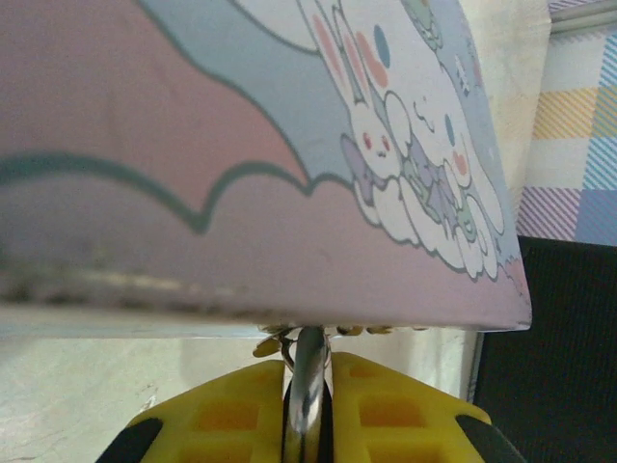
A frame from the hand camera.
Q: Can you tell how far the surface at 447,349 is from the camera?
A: ~16.6 in
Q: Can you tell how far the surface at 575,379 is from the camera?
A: ~16.7 in
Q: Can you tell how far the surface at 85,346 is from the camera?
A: ~5.0 in
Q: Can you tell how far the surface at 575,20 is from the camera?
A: ~25.4 in
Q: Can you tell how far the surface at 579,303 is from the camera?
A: ~16.9 in
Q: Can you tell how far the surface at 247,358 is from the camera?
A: ~7.3 in
